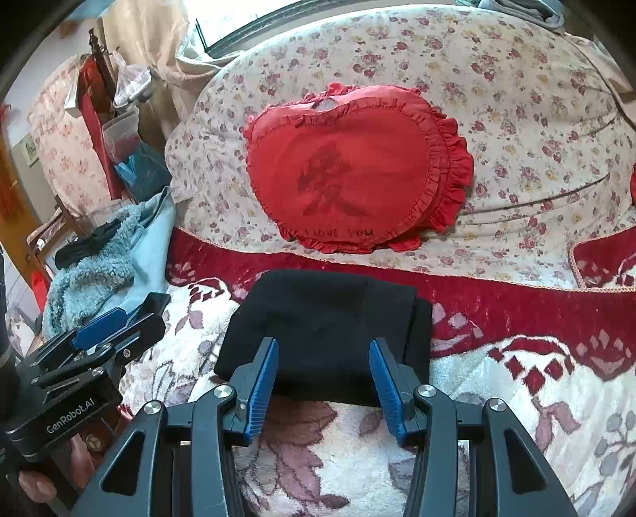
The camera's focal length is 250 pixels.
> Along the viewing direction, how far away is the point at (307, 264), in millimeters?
408 mm
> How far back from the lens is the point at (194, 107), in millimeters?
588 mm
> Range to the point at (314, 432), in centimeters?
21.4 cm
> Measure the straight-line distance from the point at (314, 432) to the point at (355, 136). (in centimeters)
40.0 cm
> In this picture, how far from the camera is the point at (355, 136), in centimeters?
33.2 cm
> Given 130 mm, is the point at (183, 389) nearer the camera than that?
no
